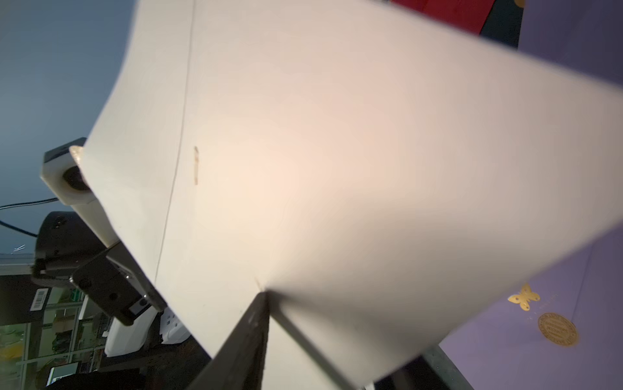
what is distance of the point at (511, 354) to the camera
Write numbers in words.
twenty-three centimetres
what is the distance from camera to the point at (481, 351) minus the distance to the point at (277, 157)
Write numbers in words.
eighteen centimetres
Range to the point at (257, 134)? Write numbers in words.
seven centimetres
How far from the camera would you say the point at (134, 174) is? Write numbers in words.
ten centimetres
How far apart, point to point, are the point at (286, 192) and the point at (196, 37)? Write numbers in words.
six centimetres
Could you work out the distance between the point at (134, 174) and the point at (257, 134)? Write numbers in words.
eight centimetres
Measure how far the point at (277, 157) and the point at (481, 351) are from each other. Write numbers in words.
thirty-three centimetres
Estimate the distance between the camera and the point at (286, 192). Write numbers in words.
seven centimetres
